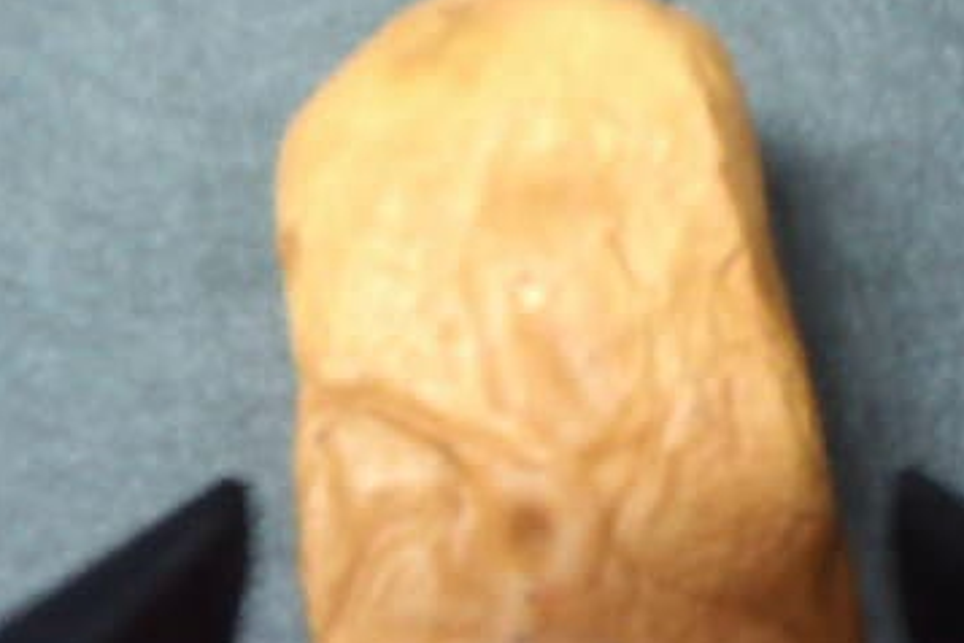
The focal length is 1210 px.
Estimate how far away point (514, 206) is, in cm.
9.8
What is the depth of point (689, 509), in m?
0.09
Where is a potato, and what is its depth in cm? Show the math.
Position in the image: (579, 576)
Endpoints: (298, 480), (810, 400)
Size in pixels = sqrt((810 - 298)^2 + (480 - 400)^2) = 518 px
Physical size ≈ 4.1 cm
Distance = focal length * physical size / size in pixels = 1210 * 4.1 / 518 = 9.6 cm
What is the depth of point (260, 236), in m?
0.15
